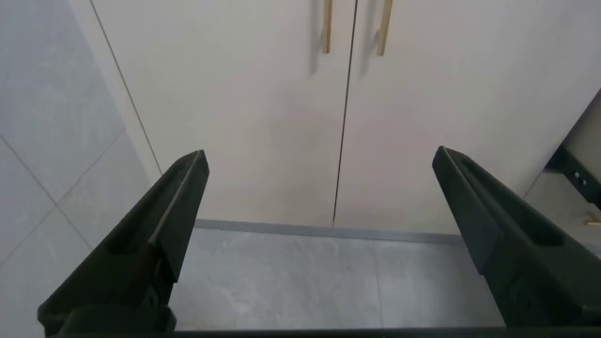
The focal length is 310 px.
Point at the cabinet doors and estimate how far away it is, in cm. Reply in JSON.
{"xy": [352, 112], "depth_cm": 54.8}
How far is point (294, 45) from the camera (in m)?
0.471
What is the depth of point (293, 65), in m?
0.493
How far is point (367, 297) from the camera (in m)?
0.772
